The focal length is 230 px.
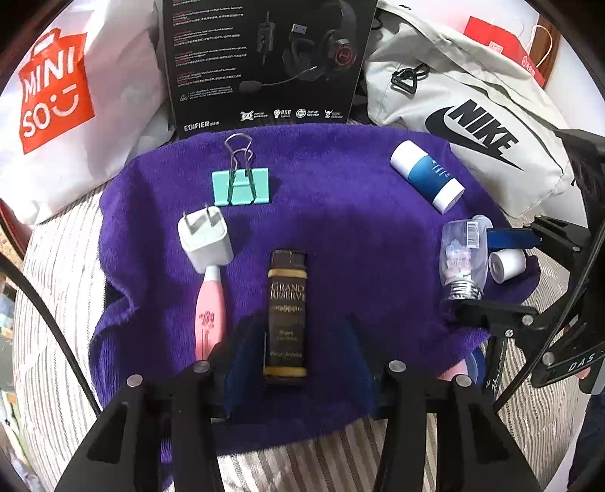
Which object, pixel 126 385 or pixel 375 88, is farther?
pixel 375 88

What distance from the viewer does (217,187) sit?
155 millimetres

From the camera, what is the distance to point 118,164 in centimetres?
16.2

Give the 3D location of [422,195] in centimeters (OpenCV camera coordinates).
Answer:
(12.1, -6.6, 19.9)

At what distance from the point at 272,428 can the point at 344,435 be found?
0.139ft

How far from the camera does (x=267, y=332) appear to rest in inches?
4.64

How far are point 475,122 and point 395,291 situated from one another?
236mm

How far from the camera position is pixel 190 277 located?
0.136 meters

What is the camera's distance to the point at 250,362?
0.097m

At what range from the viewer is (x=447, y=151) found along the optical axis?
0.209 metres

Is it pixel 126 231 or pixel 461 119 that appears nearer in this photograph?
pixel 126 231

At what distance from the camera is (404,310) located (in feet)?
0.462

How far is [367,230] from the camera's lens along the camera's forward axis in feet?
0.557

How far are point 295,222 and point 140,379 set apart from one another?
13.7cm

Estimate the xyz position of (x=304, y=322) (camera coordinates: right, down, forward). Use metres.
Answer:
(0.003, 0.032, 0.122)

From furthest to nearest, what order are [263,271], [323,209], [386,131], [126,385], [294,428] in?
[386,131] > [323,209] > [263,271] > [294,428] > [126,385]

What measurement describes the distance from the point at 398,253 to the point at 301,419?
0.130 meters
